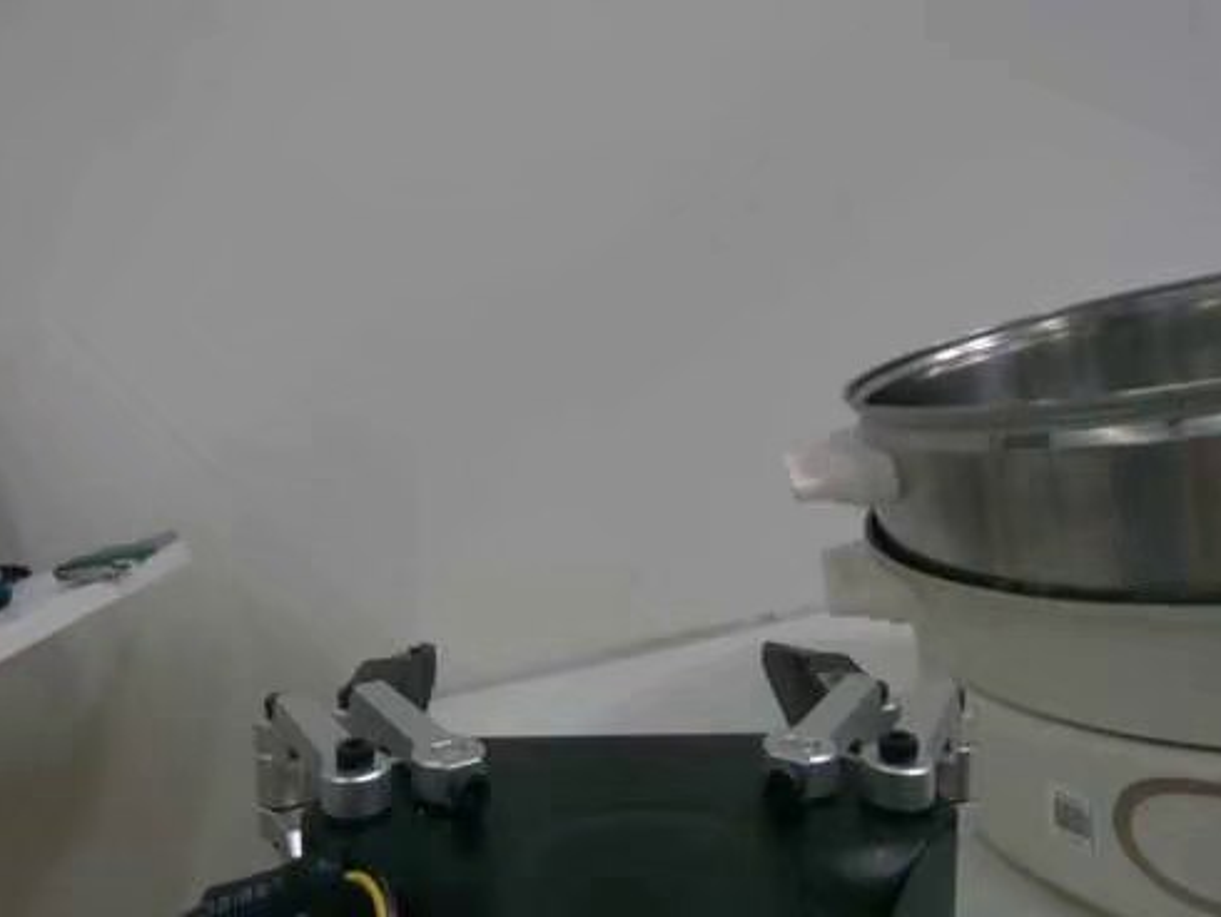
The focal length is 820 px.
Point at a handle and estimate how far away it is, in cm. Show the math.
Pixel: (840, 472)
Endpoints: (788, 467), (895, 467)
Size in the image = 895 - 788 = 107 px
Physical size: about 5.1 cm
Distance from the camera = focal length * physical size / size in the image = 820 * 5.1 / 107 = 39.1 cm
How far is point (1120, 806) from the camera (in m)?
0.301
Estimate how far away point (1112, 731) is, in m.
0.301
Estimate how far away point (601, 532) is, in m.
0.727
